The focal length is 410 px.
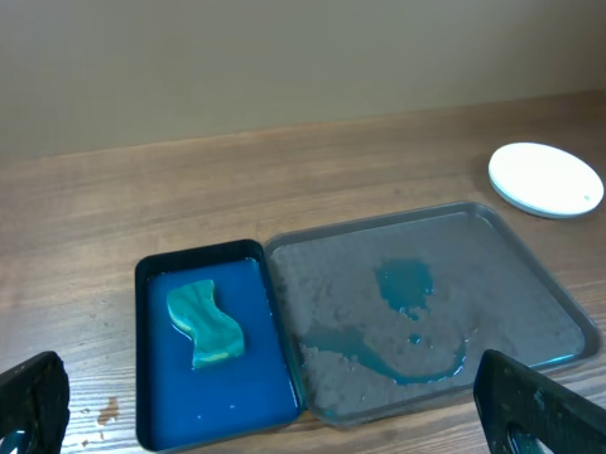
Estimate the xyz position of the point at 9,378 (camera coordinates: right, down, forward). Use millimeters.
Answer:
(-56, 29, 73)

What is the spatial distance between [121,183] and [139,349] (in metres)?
0.37

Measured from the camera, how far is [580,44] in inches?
37.29

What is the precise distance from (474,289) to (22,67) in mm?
822

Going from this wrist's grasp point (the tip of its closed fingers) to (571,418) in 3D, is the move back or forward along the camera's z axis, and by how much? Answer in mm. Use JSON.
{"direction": "back", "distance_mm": 26}

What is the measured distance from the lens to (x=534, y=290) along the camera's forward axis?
61.6 cm

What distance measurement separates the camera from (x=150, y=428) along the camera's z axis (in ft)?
1.49

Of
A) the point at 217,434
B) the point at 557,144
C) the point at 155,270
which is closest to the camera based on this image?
the point at 217,434

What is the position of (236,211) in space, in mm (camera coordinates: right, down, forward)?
(-117, -28, 709)

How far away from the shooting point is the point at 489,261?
0.65m

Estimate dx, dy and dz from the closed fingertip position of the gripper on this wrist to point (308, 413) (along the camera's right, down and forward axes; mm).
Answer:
(14, 184, 385)

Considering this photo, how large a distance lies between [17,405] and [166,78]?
0.78 m

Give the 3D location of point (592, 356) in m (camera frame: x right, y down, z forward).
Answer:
(0.371, 0.166, 0.550)

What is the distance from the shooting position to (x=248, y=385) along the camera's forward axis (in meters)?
0.50

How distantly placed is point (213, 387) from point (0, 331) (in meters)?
0.32

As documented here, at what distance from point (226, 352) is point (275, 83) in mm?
549

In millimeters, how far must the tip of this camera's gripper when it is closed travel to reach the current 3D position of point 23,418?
51

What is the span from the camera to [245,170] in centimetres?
78.8

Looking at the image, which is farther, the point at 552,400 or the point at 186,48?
the point at 186,48

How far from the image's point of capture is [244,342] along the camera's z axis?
20.24 inches

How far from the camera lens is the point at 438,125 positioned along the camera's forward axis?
91.7 cm

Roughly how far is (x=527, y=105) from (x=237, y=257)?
0.79 m

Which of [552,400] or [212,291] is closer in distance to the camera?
[552,400]

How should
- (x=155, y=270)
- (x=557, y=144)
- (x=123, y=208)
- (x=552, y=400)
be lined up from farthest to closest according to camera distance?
(x=557, y=144)
(x=123, y=208)
(x=155, y=270)
(x=552, y=400)

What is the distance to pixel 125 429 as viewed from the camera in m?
0.46

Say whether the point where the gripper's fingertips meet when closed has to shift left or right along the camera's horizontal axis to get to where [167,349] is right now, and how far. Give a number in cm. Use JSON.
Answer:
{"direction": "left", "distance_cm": 16.9}

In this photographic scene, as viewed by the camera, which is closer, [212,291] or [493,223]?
[212,291]
